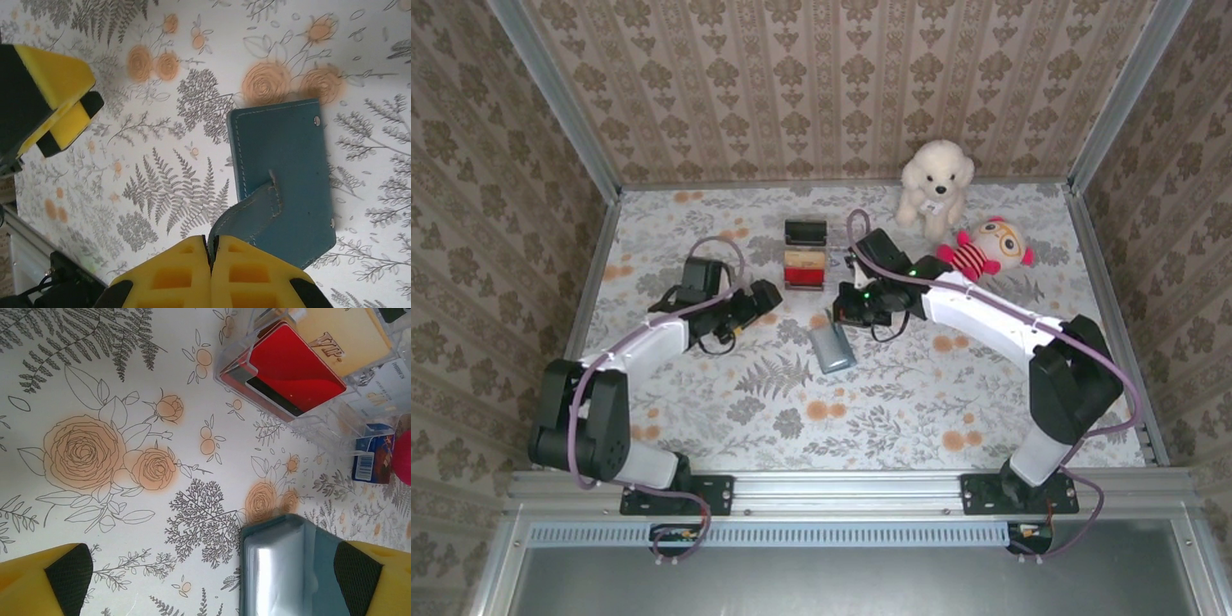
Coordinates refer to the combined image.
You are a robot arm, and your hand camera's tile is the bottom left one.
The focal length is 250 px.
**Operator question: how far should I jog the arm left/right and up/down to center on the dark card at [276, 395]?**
5.0 cm right and 3.5 cm up.

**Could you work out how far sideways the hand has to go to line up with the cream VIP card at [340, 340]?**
From here, 8.7 cm right.

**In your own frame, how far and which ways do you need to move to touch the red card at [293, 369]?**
That's 5.6 cm right, 5.5 cm up and 11.1 cm forward.

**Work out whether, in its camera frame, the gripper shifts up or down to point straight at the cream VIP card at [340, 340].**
That's a move up.

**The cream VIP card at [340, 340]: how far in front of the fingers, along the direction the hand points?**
Something like 11.6 cm.

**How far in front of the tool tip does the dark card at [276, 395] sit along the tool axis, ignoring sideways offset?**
Roughly 12.5 cm.

